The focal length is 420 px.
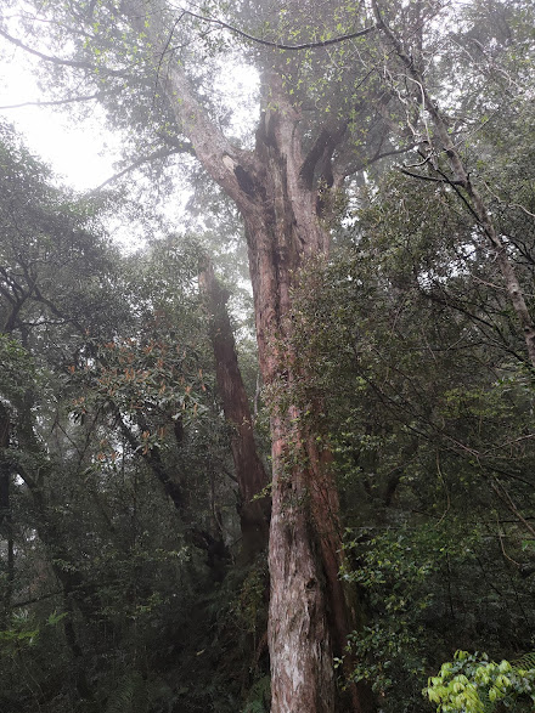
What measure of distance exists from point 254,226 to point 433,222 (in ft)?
14.6

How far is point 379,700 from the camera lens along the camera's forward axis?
3.95 metres

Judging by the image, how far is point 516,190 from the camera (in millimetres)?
4421

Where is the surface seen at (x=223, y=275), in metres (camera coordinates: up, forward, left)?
(2.45, 12.86, 1.33)

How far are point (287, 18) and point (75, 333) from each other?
7072 mm

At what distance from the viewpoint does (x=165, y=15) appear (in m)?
9.91

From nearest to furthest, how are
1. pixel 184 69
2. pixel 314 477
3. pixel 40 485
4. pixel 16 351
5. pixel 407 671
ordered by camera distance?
pixel 407 671, pixel 314 477, pixel 16 351, pixel 40 485, pixel 184 69

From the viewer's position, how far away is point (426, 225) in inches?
155

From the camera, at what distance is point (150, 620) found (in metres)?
7.73

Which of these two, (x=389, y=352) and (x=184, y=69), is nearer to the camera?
(x=389, y=352)

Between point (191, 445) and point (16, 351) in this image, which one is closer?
point (16, 351)

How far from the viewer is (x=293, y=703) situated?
373 centimetres

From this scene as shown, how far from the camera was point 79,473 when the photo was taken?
7.48 m

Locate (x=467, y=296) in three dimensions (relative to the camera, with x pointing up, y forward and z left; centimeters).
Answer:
(55, 393, -186)

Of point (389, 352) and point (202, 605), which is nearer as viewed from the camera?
point (389, 352)

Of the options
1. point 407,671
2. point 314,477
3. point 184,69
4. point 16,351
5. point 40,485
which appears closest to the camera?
point 407,671

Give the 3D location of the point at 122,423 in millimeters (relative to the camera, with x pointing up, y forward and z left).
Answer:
(-1168, 7374, 2527)

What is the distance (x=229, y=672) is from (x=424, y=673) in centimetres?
419

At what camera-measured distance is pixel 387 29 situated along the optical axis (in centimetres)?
354

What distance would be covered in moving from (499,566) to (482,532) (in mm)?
1573

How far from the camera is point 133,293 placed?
8.44 m

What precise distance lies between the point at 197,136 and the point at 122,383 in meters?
5.62

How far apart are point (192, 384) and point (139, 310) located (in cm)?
224
